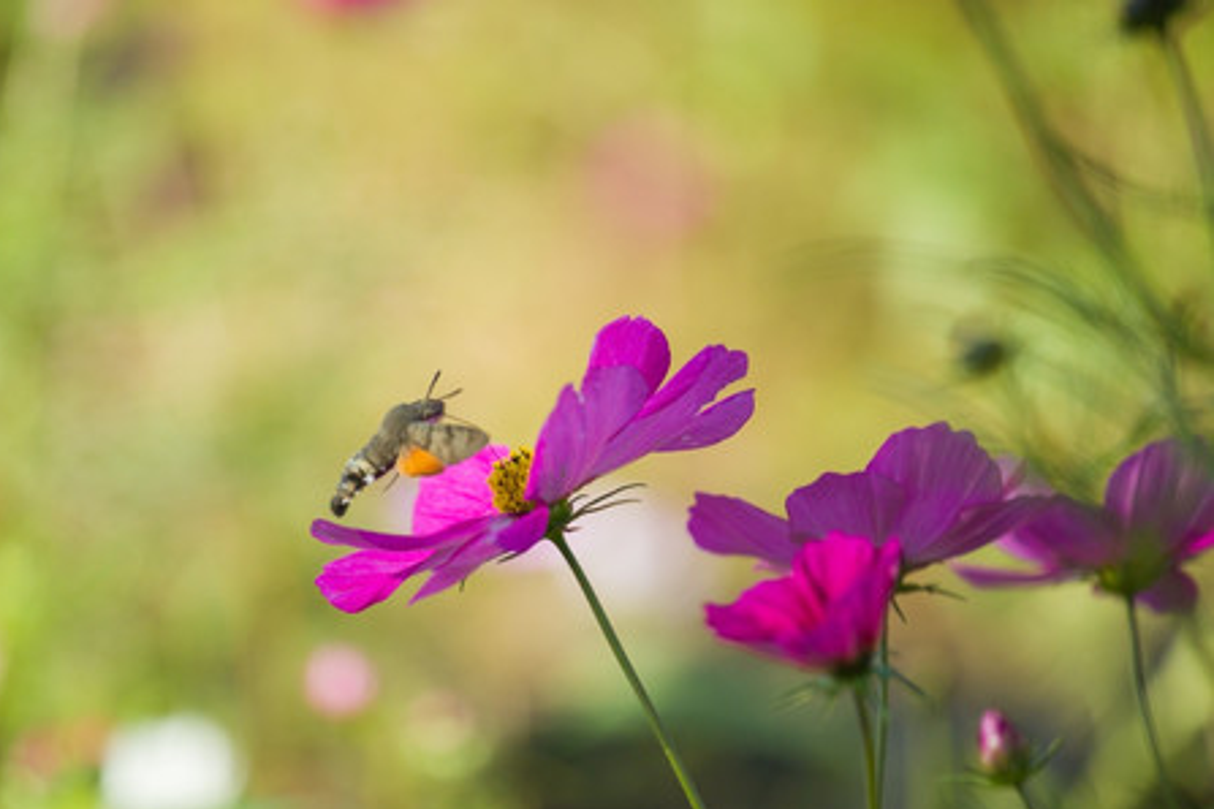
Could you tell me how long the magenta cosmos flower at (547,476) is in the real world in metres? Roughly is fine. 0.07 m.
